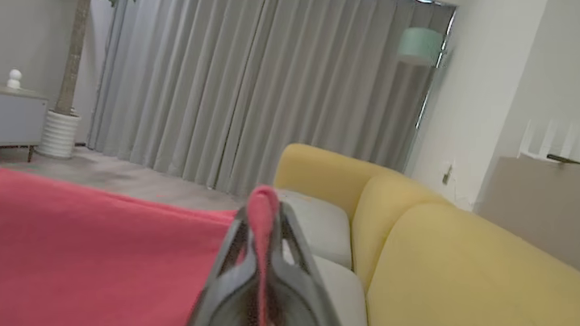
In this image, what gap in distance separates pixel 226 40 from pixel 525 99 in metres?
2.672

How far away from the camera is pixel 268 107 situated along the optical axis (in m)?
3.567

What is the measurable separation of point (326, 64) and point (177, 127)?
146.1 centimetres

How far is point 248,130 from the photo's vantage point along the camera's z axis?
3597 mm

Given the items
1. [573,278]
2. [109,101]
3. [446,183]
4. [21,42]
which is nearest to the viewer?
[573,278]

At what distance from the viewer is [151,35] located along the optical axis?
3.684 m

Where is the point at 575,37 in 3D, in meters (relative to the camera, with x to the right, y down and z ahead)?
(1.006, -0.442, 1.473)

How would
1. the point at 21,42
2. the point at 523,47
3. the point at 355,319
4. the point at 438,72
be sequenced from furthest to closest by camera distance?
the point at 438,72 → the point at 21,42 → the point at 523,47 → the point at 355,319

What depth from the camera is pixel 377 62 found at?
3433mm

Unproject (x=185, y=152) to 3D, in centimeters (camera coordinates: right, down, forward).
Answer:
(-98.7, -9.5, 368.3)

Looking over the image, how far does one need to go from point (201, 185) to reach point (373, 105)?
1.699 metres

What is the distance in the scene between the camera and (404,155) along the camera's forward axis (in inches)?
135.12

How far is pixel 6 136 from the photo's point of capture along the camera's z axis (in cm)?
245.4

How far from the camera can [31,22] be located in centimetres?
279.9

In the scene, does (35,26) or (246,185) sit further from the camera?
(246,185)

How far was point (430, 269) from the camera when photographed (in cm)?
81.8

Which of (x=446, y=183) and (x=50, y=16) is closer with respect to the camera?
(x=446, y=183)

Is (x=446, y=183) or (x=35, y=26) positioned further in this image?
(x=35, y=26)

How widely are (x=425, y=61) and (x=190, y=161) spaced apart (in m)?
2.151

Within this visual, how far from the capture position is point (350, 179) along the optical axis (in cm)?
261.1

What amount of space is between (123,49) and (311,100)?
1867 millimetres

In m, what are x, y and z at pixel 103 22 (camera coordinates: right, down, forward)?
(-1.723, -1.296, 3.608)

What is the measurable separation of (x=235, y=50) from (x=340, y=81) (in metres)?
0.975
